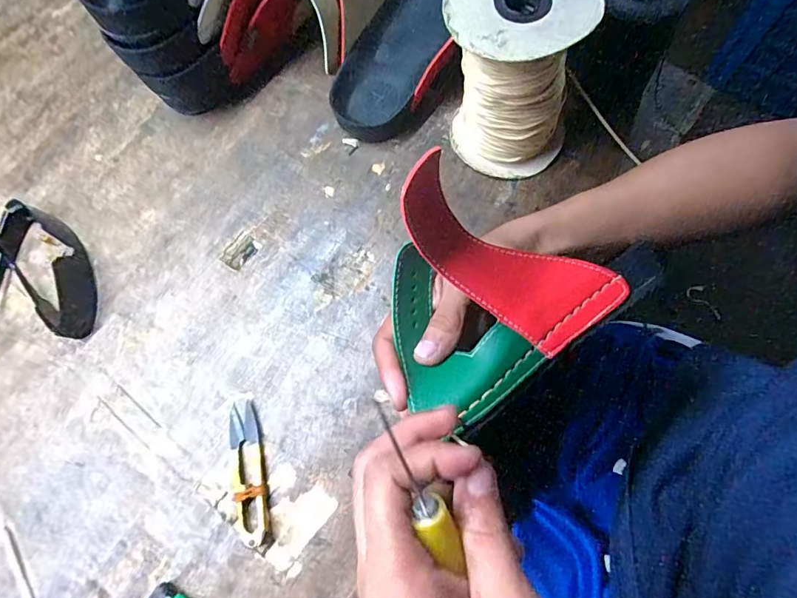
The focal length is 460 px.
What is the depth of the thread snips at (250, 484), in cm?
34.4
